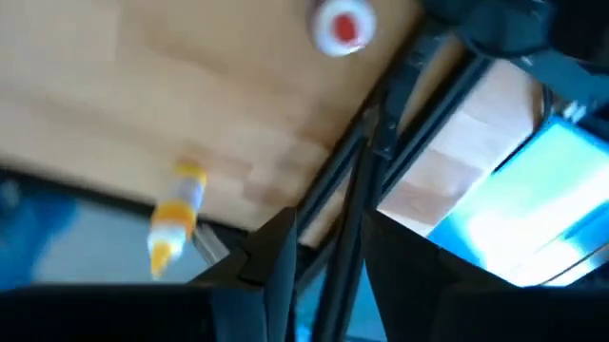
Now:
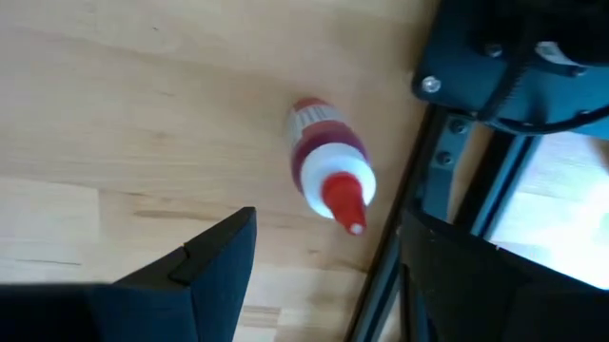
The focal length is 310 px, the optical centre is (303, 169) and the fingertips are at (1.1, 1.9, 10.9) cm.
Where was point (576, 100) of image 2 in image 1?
[526, 37]
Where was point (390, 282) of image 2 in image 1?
[347, 158]
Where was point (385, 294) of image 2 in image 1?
[338, 171]
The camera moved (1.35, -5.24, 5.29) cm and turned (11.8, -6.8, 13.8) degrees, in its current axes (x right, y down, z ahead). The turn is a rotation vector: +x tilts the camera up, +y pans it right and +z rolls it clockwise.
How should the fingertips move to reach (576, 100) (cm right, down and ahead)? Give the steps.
In image 1: (526, 37)
Lens distortion: small
Without the rotation = (526, 37) rotated by (-11.8, 6.8, -13.8) degrees = (533, 46)
Shift in y = 46 - 100 = -54 px
Pixels from centre = 46 - 169 = -123 px
Depth = (focal length * move down - pixels from centre * move ahead) / shift = (310 * (-5.24) - (-123) * 5.29) / (-54) = (-1624.4 - (-650.67)) / (-54) = -973.73 / (-54) = 18.0 cm
Right of the camera ~ 16.1 cm
Down from the camera ~ -4.0 cm
Offset = (right, down, depth) - fingertips = (16.1, -4.0, 18.0) - (1.1, 1.9, 10.9) = (15.0, -5.9, 7.1) cm
Is that point where the fingertips would close? no
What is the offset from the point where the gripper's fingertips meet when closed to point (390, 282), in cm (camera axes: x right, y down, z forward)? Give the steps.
In image 1: (347, 158)
Lens distortion: small
Without the rotation = (347, 158) rotated by (-11.8, 6.8, -13.8) degrees = (390, 207)
Shift in y = 207 - 282 = -75 px
Pixels from centre = 207 - 169 = 38 px
Depth = (focal length * move down - pixels from centre * move ahead) / shift = (310 * (-5.24) - 38 * 5.29) / (-75) = (-1624.4 - 201.02) / (-75) = -1825.42 / (-75) = 24.3 cm
Right of the camera ~ 6.9 cm
Down from the camera ~ 9.0 cm
Offset = (right, down, depth) - fingertips = (6.9, 9.0, 24.3) - (1.1, 1.9, 10.9) = (5.8, 7.1, 13.4) cm
Is that point where the fingertips would close? no
